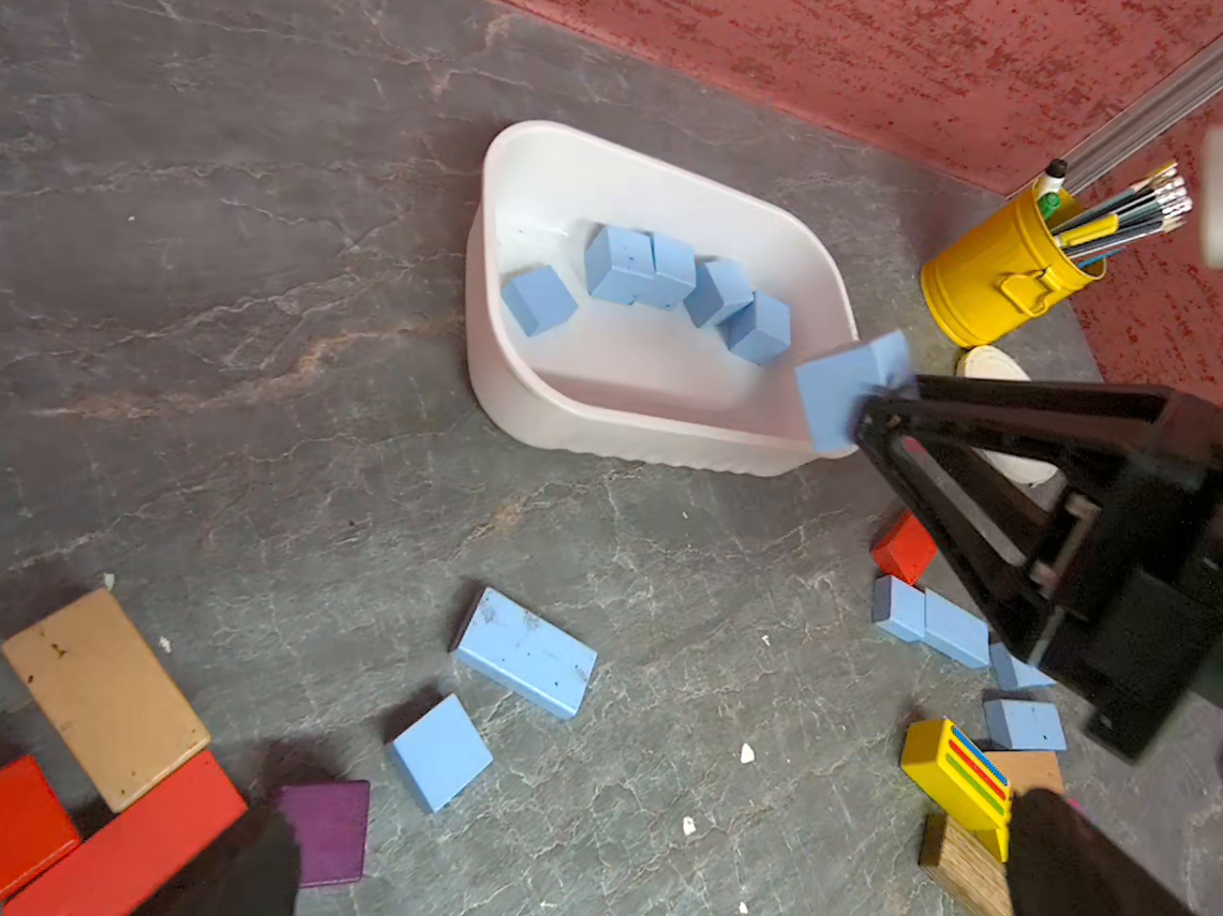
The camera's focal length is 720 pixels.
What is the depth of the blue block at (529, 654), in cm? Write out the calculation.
Physical span: about 6.0 cm
Edge pixels: (468, 620), (586, 687)
Apparent span = sqrt((586 - 468)^2 + (687 - 620)^2) = 136 px
Depth = focal length * physical span / apparent span = 720 * 6.0 / 136 = 31.8 cm
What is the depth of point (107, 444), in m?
0.277
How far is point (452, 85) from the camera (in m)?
0.448
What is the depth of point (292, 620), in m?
0.287
